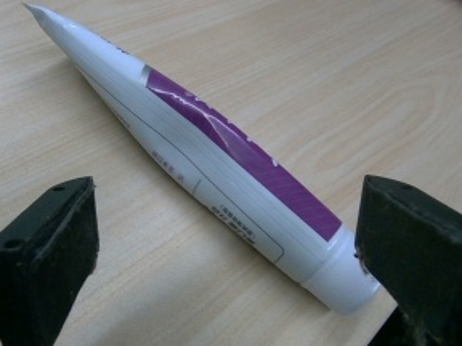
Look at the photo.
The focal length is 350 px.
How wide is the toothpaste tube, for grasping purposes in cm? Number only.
3.3

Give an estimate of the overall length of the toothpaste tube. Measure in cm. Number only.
19.4

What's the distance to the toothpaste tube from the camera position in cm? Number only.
14.1

